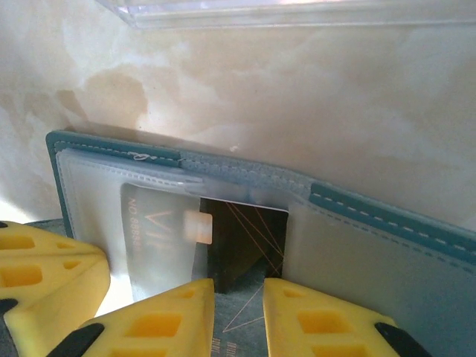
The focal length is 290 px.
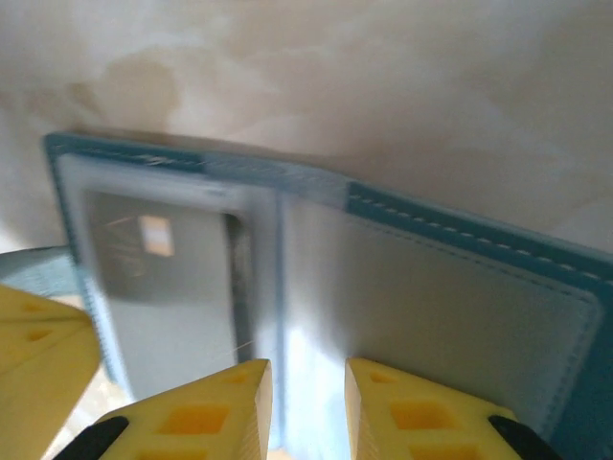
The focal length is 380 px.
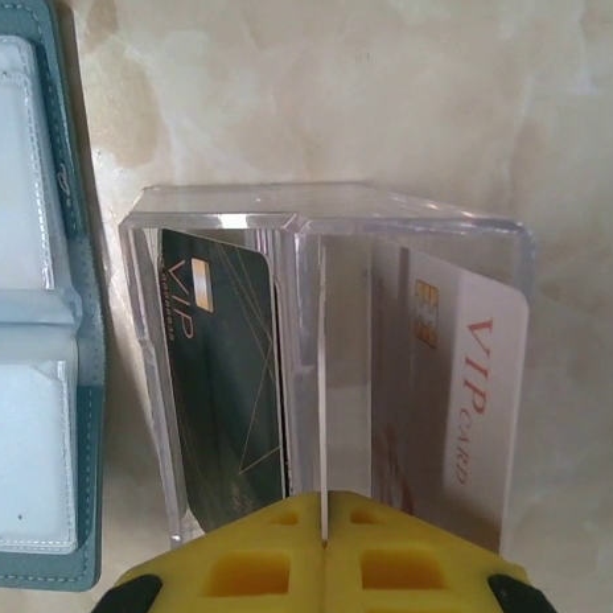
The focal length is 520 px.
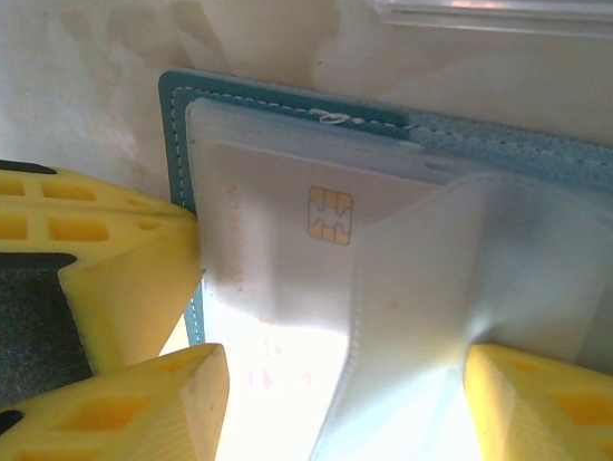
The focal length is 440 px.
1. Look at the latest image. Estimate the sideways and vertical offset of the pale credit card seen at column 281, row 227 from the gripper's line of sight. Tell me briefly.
About 0.6 inches to the left and 1.1 inches up.
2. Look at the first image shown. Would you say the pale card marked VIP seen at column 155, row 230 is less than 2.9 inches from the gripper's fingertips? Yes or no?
yes
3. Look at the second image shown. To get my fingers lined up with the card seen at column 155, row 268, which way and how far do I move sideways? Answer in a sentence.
That's 1.8 inches to the left.
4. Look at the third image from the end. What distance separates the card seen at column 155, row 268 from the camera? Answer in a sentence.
Its depth is about 4.4 inches.
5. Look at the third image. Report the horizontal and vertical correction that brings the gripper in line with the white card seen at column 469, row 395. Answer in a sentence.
Jog 0.9 inches to the right and 1.0 inches up.
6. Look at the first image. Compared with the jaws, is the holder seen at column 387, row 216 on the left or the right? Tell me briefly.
Easy: right.
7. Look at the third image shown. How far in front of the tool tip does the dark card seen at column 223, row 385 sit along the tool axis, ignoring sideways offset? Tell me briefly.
Around 1.1 inches to go.
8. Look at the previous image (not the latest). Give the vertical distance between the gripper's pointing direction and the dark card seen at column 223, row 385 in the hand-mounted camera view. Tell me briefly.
Looks like 0.4 inches up.
